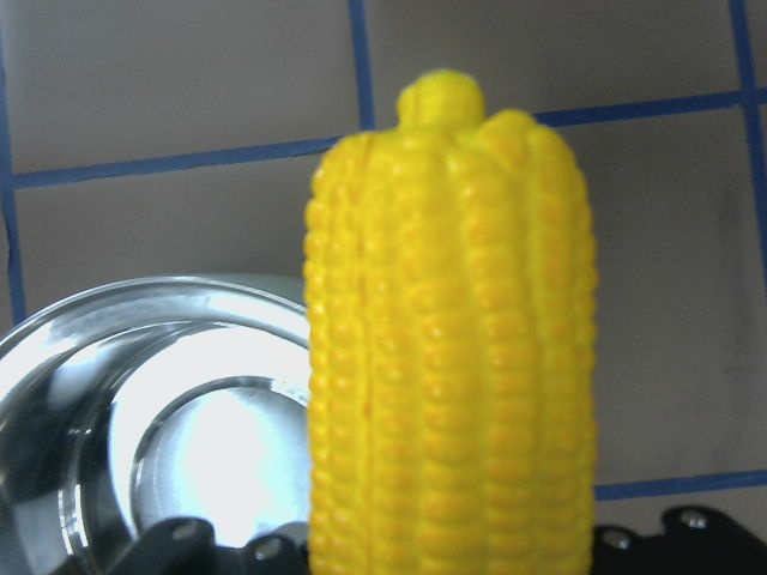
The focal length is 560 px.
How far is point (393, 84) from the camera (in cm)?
35.7
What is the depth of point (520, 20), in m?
0.355
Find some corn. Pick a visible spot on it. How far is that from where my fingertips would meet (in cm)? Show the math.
Where the fingertips would meet: at (427, 489), depth ≈ 16.0 cm
Corn: at (451, 276), depth ≈ 9.0 cm
Ahead = object depth - fingertip depth = 9.0 - 16.0 = -7.0 cm
Right of the fingertips ≈ -0.1 cm
Down from the fingertips ≈ -6.0 cm
Total distance = √(ahead² + right² + down²) = √((-7.0)² + (-0.1)² + (-6.0)²) = 9.2 cm
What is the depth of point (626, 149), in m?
0.350
